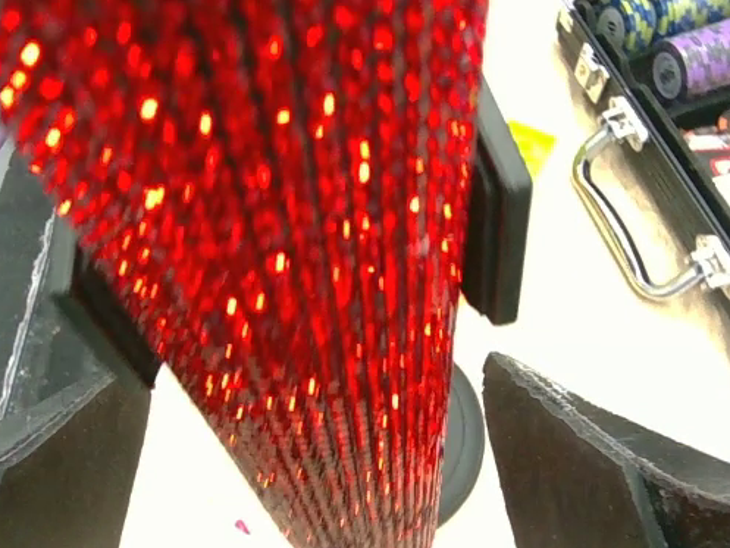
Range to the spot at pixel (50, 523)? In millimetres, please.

92

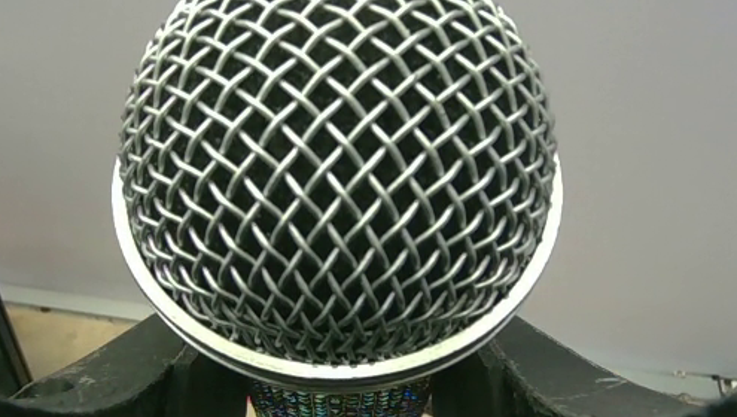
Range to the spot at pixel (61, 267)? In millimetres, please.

703

